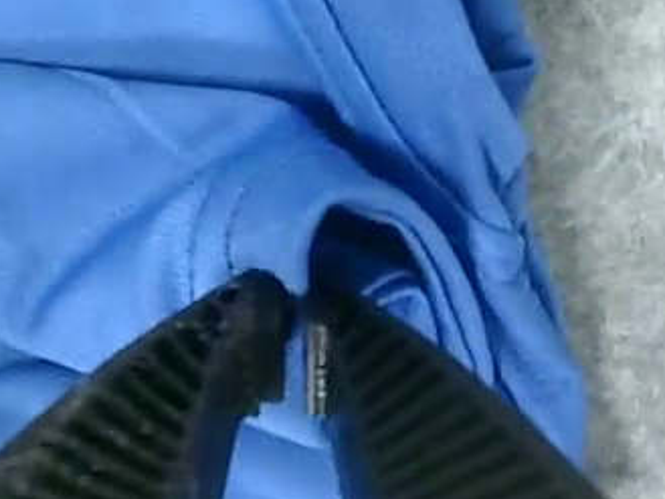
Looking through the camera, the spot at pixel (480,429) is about 10 centimeters away.
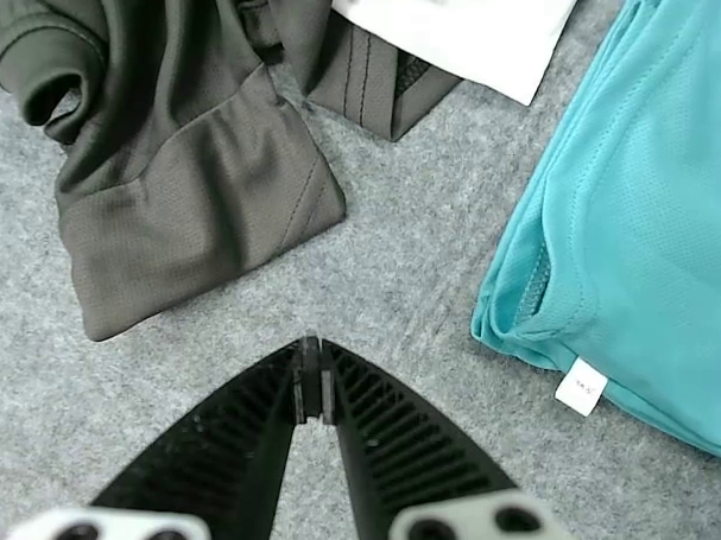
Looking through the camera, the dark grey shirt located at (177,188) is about 18 centimeters away.
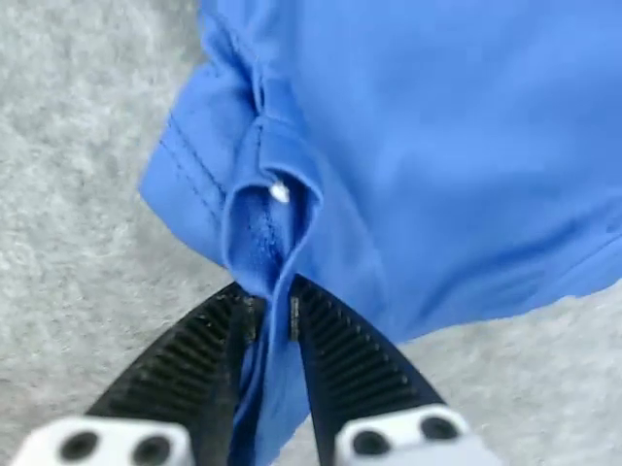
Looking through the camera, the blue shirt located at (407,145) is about 16 centimeters away.
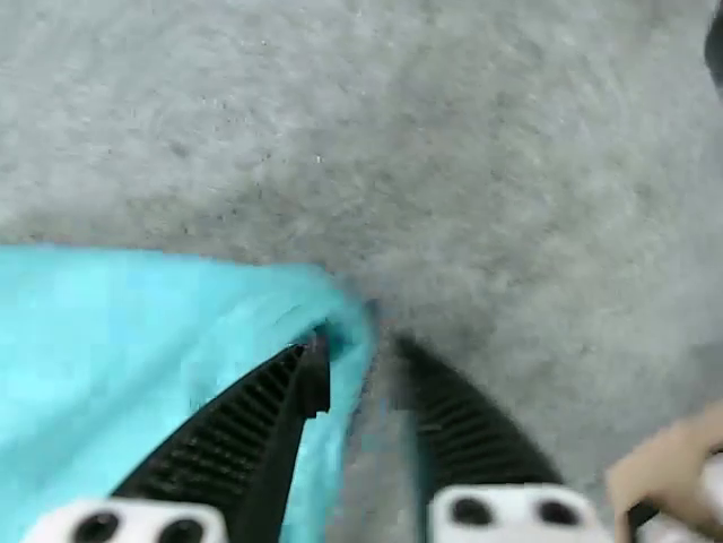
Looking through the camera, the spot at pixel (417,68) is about 25 centimeters away.
